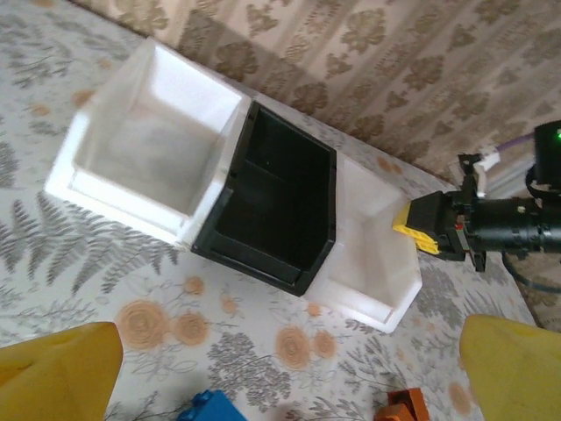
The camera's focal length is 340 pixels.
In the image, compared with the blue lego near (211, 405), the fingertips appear higher.
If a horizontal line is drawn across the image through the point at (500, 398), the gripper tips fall above it.
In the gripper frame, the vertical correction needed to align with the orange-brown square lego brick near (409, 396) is 26 cm down.
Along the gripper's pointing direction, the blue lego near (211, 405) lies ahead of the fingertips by 9 cm.
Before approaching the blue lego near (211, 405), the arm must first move 5 cm left and 16 cm down.
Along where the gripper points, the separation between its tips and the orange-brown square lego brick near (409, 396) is 16 cm.
